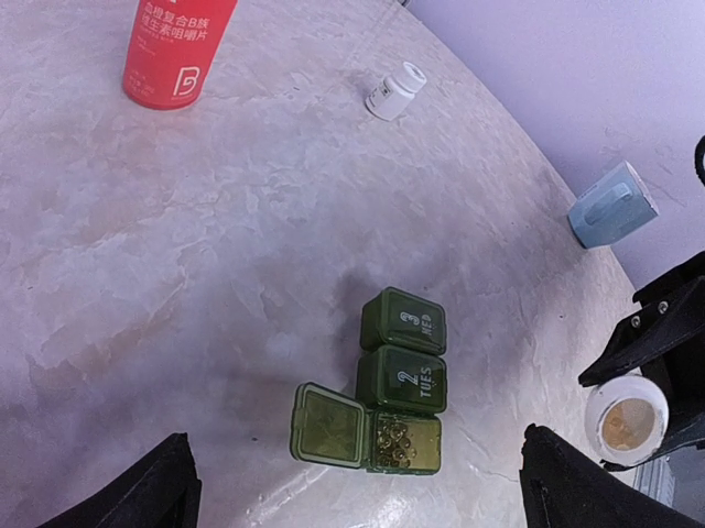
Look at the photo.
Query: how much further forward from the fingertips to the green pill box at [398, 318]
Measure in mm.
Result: 90 millimeters.
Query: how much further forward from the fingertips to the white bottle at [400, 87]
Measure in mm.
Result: 265 millimeters.
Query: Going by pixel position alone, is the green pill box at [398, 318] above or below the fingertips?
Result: Above.
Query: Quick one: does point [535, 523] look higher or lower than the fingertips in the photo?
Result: Lower.
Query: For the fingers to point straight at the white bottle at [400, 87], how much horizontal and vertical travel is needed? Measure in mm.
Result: 38 millimeters right and 88 millimeters up.
